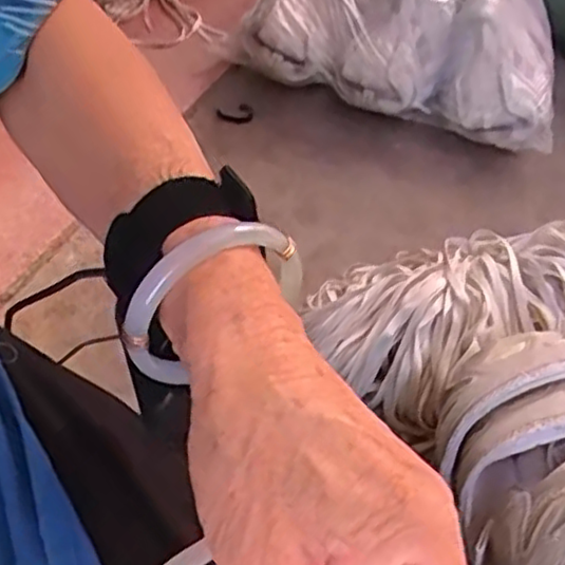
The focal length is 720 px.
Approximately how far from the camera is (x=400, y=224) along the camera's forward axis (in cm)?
100.1

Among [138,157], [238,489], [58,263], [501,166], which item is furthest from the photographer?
[501,166]

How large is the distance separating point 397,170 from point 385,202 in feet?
0.215

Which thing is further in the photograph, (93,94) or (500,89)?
(500,89)

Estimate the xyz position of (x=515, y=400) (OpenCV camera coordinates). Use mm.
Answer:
(144, 73, 445)

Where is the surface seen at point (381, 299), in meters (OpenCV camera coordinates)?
(0.093, 0.016, 0.674)

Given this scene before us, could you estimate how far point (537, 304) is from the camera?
0.599 meters

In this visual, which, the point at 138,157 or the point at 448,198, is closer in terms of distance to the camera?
the point at 138,157

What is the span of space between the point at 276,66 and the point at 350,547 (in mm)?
1040

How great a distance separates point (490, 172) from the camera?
104.8 cm

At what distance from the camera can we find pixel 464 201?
1.063 meters

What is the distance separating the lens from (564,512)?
1.228ft

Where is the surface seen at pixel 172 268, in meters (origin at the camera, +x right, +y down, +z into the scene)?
(-0.036, -0.005, 0.236)

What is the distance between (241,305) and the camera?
0.217 m

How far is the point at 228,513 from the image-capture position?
0.646ft

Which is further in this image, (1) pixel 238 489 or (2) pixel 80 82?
(2) pixel 80 82

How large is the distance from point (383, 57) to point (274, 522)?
38.38 inches

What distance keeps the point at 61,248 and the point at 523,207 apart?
0.627 metres

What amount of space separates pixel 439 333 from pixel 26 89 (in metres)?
0.387

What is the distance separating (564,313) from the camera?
1.995 ft

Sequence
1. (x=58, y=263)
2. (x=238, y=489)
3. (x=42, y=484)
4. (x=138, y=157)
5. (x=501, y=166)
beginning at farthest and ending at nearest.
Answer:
(x=501, y=166) > (x=58, y=263) > (x=42, y=484) > (x=138, y=157) > (x=238, y=489)

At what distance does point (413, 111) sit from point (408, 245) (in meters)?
0.238

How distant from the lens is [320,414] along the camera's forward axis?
0.667 feet
